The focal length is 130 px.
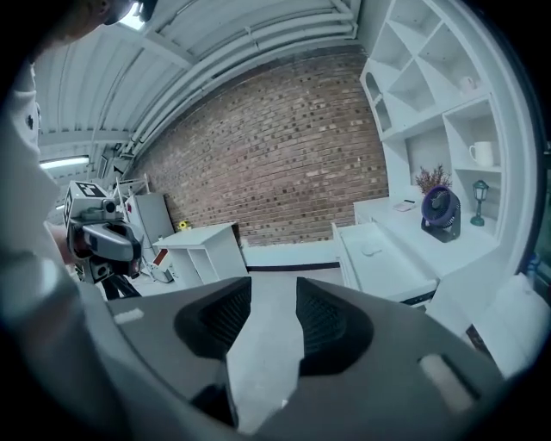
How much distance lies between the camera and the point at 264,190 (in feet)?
4.680

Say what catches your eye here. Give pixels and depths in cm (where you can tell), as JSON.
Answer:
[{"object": "dark purple round fan", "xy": [439, 213]}, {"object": "white pulled-out drawer", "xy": [392, 268], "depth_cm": 41.7}]

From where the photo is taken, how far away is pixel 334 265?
1.395m

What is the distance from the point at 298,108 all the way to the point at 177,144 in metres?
1.798

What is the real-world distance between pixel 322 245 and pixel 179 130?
2.573 meters

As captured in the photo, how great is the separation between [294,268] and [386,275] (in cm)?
123.5

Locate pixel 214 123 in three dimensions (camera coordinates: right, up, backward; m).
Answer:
(-0.764, 1.159, -1.333)

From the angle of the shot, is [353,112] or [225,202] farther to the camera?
[225,202]

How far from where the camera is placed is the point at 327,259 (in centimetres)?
140.5

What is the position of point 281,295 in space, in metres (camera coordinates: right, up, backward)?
(0.061, -0.818, -1.232)

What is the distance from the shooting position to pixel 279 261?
1.592m

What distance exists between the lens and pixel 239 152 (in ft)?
4.493

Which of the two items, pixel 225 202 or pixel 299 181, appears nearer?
pixel 299 181

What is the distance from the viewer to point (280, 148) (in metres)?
1.251

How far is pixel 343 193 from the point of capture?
3.966 feet

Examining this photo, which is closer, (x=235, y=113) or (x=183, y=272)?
(x=235, y=113)

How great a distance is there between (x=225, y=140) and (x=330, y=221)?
1525mm

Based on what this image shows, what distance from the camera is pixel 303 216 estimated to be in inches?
54.77
